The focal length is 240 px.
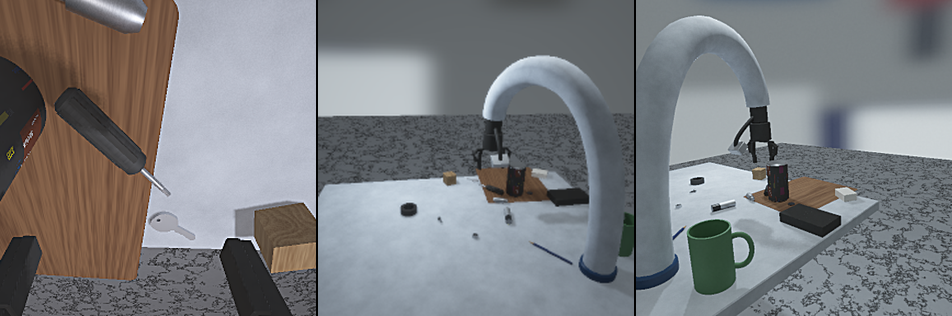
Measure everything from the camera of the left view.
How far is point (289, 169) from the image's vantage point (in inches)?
8.39

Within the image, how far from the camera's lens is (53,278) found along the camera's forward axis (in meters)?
1.752

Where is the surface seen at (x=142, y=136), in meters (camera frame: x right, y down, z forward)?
(-0.014, -0.015, 0.182)

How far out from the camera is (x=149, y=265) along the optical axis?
1.712m

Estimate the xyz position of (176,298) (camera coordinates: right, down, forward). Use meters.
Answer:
(0.153, 1.210, 2.024)

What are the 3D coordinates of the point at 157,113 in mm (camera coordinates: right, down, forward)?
(-2, -30, 173)

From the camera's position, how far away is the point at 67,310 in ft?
6.897

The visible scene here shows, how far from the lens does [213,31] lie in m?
0.149

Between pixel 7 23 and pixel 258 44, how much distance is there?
14.5 cm

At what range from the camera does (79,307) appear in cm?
208.2

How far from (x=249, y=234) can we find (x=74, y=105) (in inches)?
8.52

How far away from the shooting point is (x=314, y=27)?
0.155 m

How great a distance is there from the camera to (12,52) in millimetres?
140

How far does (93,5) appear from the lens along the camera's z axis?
119 mm

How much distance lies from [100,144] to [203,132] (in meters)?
0.076
